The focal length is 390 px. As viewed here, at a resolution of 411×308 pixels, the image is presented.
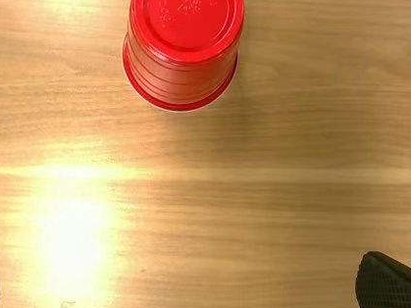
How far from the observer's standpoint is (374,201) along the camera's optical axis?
0.344m

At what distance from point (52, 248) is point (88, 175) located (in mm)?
69

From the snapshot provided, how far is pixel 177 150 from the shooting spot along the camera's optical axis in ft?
1.057

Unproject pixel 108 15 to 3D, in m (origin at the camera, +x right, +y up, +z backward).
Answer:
(-0.081, 0.115, -0.312)

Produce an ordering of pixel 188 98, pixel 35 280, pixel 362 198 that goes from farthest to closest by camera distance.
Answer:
1. pixel 362 198
2. pixel 35 280
3. pixel 188 98

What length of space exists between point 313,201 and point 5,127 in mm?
267

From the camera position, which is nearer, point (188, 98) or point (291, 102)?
point (188, 98)

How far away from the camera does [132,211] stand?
31.9 cm

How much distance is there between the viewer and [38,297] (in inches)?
12.29

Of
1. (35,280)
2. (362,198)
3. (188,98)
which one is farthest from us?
(362,198)

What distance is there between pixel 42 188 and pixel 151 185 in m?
0.091

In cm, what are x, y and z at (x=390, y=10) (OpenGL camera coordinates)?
(15.8, 12.3, -34.0)

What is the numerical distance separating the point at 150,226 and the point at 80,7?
192 millimetres

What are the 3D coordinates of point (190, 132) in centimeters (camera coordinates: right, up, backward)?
(-1.3, 1.8, -32.3)

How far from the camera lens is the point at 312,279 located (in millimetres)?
339

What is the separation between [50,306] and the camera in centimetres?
31.4

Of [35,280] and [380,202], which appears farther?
[380,202]

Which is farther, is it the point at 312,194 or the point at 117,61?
the point at 312,194

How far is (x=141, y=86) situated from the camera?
0.307 m

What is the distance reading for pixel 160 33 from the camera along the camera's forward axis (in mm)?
207

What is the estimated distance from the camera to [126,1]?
313 millimetres

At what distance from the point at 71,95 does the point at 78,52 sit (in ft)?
0.119

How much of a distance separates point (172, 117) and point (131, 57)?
2.79 inches
